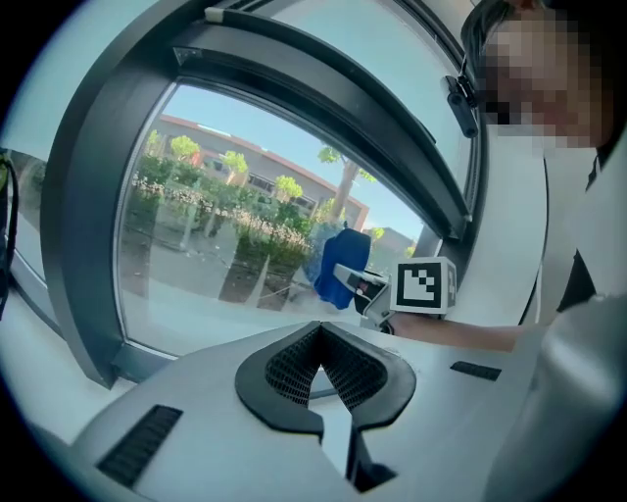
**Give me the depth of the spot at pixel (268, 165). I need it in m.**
0.248 m

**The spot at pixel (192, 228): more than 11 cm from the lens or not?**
yes

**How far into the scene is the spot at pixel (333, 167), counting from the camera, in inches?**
11.4 in

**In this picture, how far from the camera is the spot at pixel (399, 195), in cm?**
35.0 cm

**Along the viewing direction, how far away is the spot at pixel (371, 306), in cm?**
18.4 cm

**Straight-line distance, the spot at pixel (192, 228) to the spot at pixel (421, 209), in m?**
0.554 m

